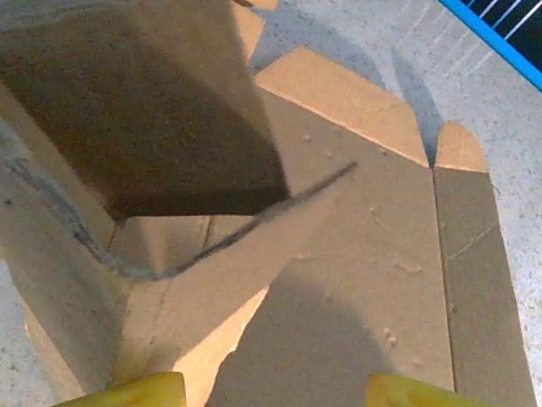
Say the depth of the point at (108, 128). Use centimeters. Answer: 6.6 centimeters.
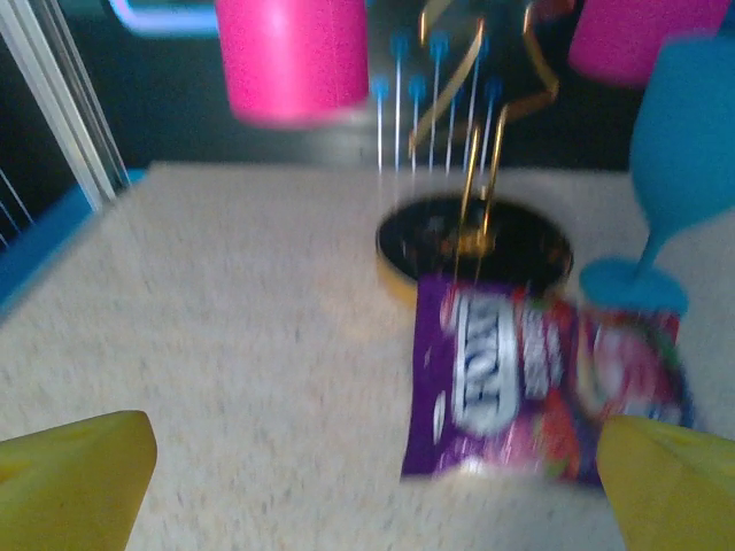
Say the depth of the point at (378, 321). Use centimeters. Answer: 32.0 centimeters.
